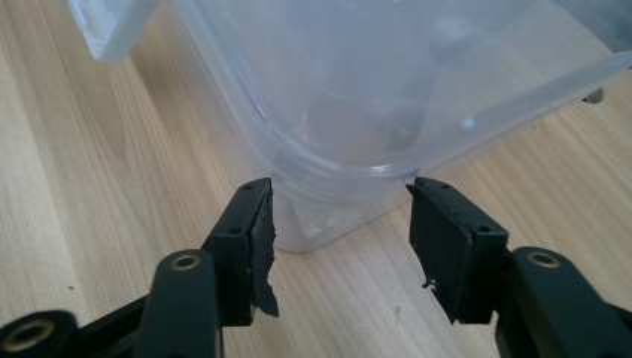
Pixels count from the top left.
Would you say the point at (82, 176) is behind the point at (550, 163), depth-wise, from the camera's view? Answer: No.
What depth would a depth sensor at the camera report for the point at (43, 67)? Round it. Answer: 20cm.
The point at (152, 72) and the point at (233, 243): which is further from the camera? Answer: The point at (152, 72).
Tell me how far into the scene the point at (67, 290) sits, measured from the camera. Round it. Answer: 16cm.
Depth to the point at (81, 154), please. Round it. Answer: 19cm.
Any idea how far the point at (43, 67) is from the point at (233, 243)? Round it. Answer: 22cm.
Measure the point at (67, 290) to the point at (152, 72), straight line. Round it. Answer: 14cm.
